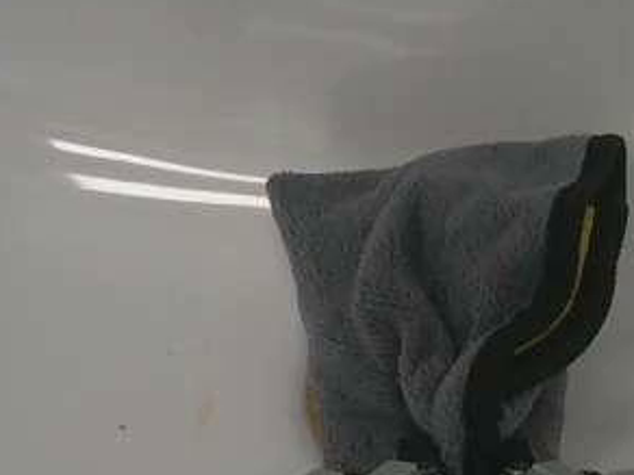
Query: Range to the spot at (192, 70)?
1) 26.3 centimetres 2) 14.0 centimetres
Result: 1
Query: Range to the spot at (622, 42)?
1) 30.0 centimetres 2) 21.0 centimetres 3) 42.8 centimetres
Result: 2
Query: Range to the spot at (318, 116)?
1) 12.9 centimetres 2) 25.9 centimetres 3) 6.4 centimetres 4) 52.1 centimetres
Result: 2
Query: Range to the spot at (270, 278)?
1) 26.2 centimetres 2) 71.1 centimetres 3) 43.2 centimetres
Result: 1
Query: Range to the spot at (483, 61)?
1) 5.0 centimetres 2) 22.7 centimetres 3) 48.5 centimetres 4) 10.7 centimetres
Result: 2
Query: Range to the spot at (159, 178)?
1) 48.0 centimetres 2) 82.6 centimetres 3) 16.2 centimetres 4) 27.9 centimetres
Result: 4
